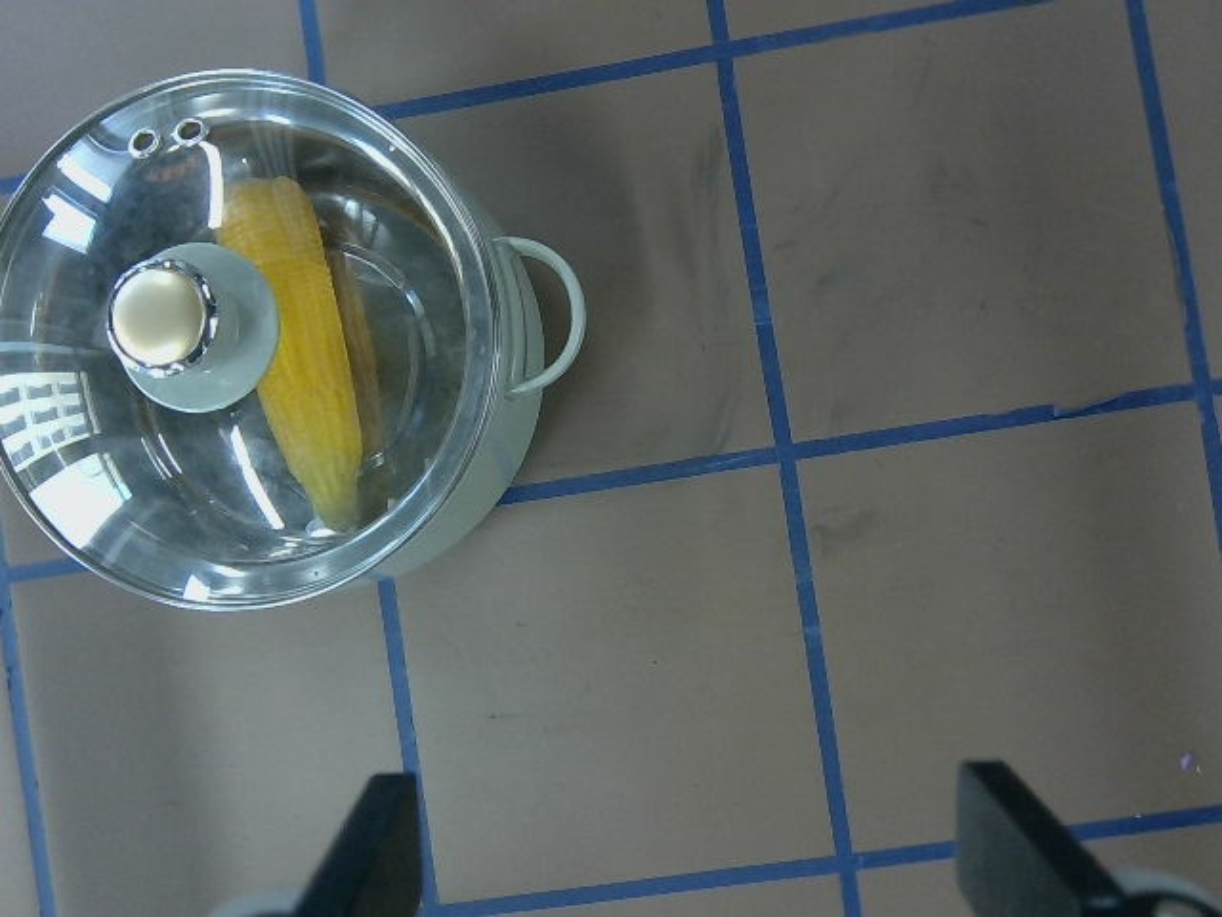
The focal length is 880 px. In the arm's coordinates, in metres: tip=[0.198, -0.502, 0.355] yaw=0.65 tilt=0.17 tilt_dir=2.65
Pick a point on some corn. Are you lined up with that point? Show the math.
Corn: at (270, 224)
Going straight down, the gripper lands at: (682, 594)
Offset right in the image ≈ -0.201 m
Offset up in the image ≈ 0.194 m
Image right, in the arm's axes = (cos(yaw), sin(yaw)) = (cos(0.65), sin(0.65)) = (0.796, 0.605)
Image up, in the arm's axes = (-sin(yaw), cos(yaw)) = (-0.605, 0.796)
Move = offset right × image right + offset up × image up = -0.201 × (0.796, 0.605) + 0.194 × (-0.605, 0.796) = (-0.277, 0.033) m
New position = tip + move = (0.198, -0.502) + (-0.277, 0.033) = (-0.079, -0.469) m
Distance to move = √((-0.277)² + 0.033²) = 0.279 m
Lined up (within 0.02 m)? 0.279 ≥ 0.02, so no
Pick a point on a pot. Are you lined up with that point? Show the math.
Pot: at (214, 285)
Going straight down, the gripper lands at: (682, 594)
Offset right in the image ≈ -0.185 m
Offset up in the image ≈ 0.142 m
Image right, in the arm's axes = (cos(yaw), sin(yaw)) = (cos(0.65), sin(0.65)) = (0.796, 0.605)
Image up, in the arm's axes = (-sin(yaw), cos(yaw)) = (-0.605, 0.796)
Move = offset right × image right + offset up × image up = -0.185 × (0.796, 0.605) + 0.142 × (-0.605, 0.796) = (-0.233, 0.001) m
New position = tip + move = (0.198, -0.502) + (-0.233, 0.001) = (-0.035, -0.501) m
Distance to move = √((-0.233)² + 0.001²) = 0.233 m
Lined up (within 0.02 m)? 0.233 ≥ 0.02, so no
